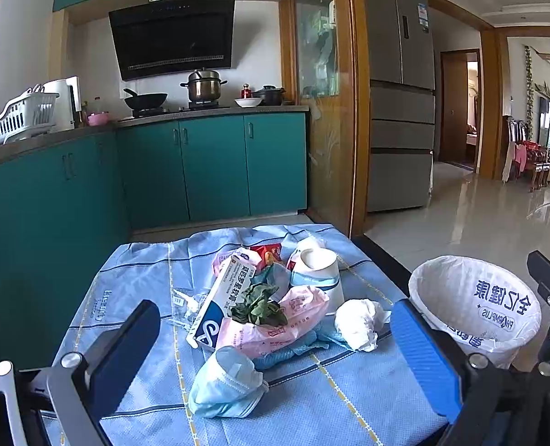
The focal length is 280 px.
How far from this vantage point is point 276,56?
2036 mm

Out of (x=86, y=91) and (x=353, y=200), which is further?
(x=86, y=91)

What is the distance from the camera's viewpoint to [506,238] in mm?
1558

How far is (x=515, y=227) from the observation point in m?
1.721

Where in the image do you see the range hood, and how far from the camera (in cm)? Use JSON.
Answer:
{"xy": [174, 38], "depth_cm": 160.1}

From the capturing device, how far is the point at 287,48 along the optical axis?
6.294 feet

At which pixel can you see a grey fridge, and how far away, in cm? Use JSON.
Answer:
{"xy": [400, 94], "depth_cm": 170.5}

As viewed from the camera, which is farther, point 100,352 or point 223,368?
point 223,368

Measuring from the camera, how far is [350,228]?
57.12 inches

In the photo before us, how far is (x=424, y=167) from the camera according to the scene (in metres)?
1.978

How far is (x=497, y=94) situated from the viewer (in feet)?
9.088

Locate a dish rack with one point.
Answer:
[15, 117]

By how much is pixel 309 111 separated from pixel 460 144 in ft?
12.973

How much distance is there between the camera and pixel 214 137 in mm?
1694

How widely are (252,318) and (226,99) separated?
6.962 feet

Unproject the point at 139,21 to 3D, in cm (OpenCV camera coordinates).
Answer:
(-93.4, -139.1, 138.9)

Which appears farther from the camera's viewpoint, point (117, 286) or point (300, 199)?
point (300, 199)

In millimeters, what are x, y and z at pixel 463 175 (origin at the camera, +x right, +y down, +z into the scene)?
(2679, -671, 3290)

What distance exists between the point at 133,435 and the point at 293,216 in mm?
1866

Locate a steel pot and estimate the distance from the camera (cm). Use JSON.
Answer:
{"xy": [203, 86], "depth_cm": 173.1}

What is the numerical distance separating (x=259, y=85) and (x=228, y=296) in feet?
6.977

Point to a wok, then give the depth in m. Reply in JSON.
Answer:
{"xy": [145, 99], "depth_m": 1.605}
